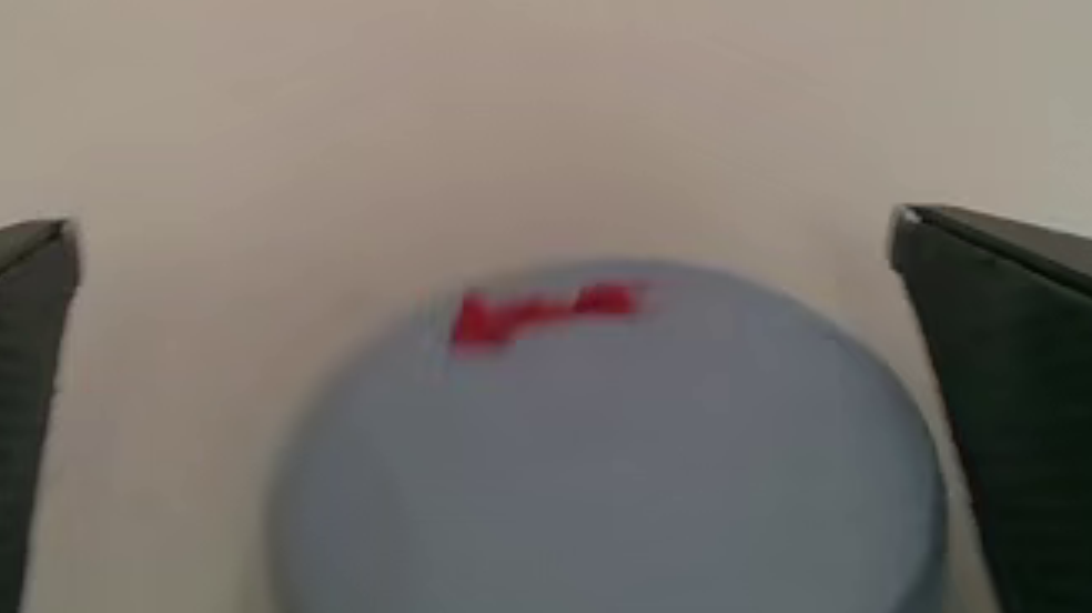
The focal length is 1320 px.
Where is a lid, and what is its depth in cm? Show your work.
Location: (610, 531)
Edge pixels: (274, 559), (943, 559)
Size in pixels = 943 - 274 = 669 px
True size: about 4.2 cm
Depth = focal length * true size / size in pixels = 1320 * 4.2 / 669 = 8.3 cm
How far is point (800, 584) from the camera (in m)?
0.08
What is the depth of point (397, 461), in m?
0.09
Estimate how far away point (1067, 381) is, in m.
0.08
